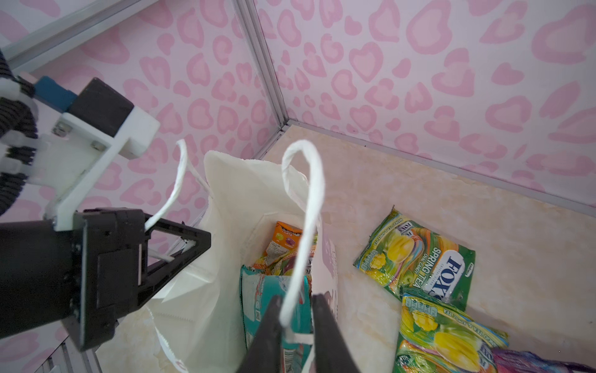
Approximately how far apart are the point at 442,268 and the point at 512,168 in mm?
254

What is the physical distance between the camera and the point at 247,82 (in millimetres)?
598

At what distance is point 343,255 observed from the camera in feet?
1.366

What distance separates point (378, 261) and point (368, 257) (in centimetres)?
1.8

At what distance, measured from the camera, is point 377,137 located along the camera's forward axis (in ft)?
1.822

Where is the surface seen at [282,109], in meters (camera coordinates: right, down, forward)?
(-0.047, -0.245, 0.702)

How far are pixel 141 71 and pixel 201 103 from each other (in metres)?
0.132

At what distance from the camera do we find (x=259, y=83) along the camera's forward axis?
24.70 inches

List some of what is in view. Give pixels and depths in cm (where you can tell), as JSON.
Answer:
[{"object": "teal packet", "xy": [258, 300], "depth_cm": 26.5}, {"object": "white cord handle", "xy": [313, 193]}]

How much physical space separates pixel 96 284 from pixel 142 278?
33 mm

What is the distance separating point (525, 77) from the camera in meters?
0.311

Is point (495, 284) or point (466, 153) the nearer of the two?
point (495, 284)

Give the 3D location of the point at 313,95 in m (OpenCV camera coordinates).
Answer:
(0.049, -0.244, 0.592)

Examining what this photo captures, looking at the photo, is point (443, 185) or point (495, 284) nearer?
point (495, 284)

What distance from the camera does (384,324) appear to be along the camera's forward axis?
0.339m

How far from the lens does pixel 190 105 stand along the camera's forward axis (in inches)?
19.78

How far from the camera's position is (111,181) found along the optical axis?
436mm
